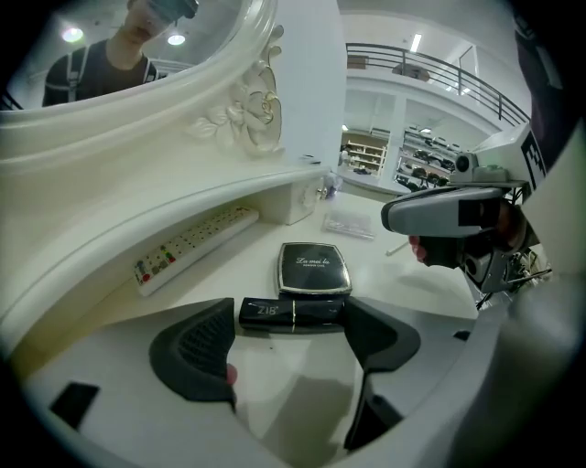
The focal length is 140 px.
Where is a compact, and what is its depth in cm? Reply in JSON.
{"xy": [314, 269], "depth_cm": 12.5}
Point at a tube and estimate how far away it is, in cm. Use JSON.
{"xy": [291, 313], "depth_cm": 9.6}
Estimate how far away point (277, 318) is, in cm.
9.4
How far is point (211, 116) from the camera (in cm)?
14.3
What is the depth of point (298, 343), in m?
0.09
